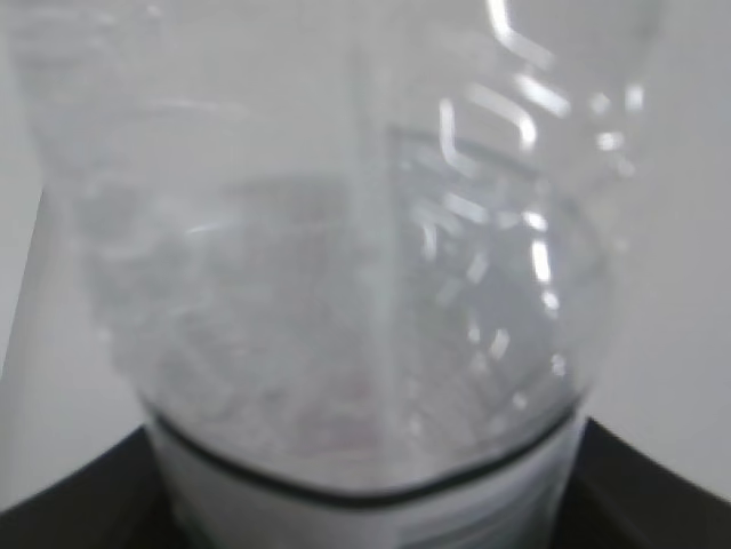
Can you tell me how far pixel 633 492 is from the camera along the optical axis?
6.9 centimetres

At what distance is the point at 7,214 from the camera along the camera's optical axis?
39.8 cm

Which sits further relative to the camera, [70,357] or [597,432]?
[70,357]

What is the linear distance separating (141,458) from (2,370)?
0.383 m

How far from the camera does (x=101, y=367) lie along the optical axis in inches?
15.21

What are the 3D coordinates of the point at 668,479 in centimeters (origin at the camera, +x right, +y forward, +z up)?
(3.8, 7.2, -2.9)

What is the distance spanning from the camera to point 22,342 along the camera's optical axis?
1.288ft

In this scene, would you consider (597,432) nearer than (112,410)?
Yes

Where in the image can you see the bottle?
(344, 286)

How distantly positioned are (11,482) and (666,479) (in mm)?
416

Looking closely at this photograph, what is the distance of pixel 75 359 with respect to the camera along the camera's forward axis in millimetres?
388

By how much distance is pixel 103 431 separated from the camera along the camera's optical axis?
37.1 cm

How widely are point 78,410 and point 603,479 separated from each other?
1.265 ft

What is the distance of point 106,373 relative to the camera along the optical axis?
0.385 meters

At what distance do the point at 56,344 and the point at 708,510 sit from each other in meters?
0.415

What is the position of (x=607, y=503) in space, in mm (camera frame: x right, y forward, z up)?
(28, 67, -29)

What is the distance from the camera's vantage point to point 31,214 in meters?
0.396

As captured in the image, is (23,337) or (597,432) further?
(23,337)
